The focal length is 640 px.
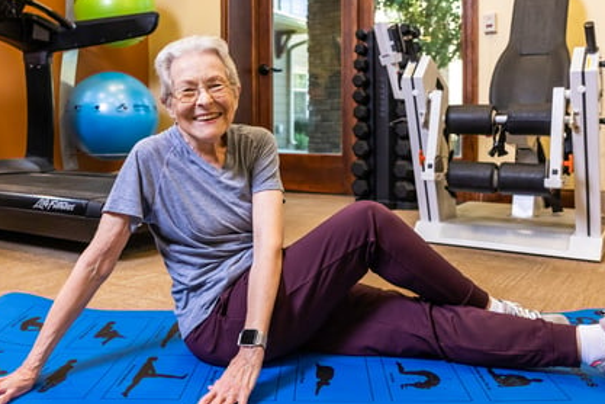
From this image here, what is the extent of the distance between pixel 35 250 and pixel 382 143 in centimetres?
202

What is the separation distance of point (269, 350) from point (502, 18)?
3210 mm

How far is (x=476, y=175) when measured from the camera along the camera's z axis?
278cm

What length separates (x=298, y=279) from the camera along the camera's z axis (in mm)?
1290

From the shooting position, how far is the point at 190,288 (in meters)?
1.34

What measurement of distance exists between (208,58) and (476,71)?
3.12 m

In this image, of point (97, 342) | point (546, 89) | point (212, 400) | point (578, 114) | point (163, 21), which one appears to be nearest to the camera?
point (212, 400)

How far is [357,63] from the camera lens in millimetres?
3818

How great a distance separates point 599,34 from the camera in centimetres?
359

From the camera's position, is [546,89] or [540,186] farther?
[546,89]

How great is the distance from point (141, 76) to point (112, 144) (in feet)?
4.51

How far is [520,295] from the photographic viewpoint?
2058 mm

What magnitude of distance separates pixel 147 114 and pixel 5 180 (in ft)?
4.49

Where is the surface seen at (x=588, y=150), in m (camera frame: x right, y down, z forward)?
(1.16, -0.21, 2.59)

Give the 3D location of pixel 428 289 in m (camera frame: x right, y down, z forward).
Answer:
(0.27, 0.19, 1.37)

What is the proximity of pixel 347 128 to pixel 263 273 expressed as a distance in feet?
12.1

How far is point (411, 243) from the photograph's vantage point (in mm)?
1335

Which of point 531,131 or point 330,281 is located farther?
point 531,131

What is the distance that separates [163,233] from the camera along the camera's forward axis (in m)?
1.33

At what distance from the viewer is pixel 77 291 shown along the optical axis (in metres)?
1.20

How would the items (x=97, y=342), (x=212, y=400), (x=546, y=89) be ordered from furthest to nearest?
(x=546, y=89), (x=97, y=342), (x=212, y=400)

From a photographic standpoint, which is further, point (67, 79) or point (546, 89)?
point (67, 79)

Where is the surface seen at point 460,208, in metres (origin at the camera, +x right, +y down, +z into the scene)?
(0.90, 0.04, 3.63)
